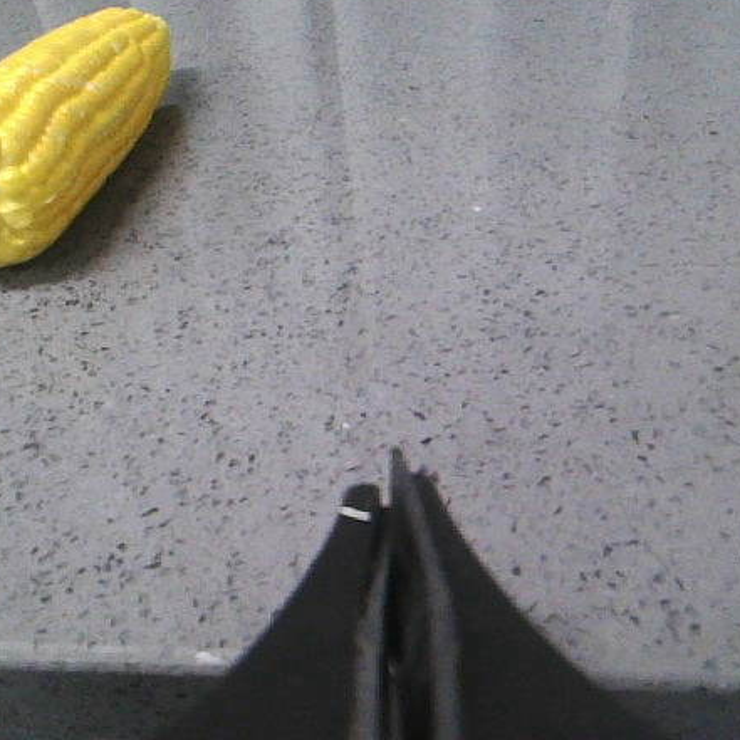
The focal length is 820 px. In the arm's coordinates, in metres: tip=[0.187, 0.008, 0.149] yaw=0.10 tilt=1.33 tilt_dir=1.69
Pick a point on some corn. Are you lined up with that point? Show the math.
Corn: at (2, 165)
Where the gripper would land if it went straight down: (420, 704)
Gap right in the image ~ -0.108 m
Gap up in the image ~ 0.136 m
Image right, in the arm's axes = (cos(yaw), sin(yaw)) = (cos(0.10), sin(0.10)) = (0.995, 0.100)
Image up, in the arm's axes = (-sin(yaw), cos(yaw)) = (-0.100, 0.995)
Move = gap right * image right + gap up * image up = -0.108 * (0.995, 0.100) + 0.136 * (-0.100, 0.995) = (-0.121, 0.125) m
Goal = tip + move = (0.187, 0.008) + (-0.121, 0.125) = (0.066, 0.133) m
Distance to move = sqrt((-0.121)**2 + 0.125**2) = 0.174 m
Lined up (within 0.02 m)? 0.174 >= 0.02, so no
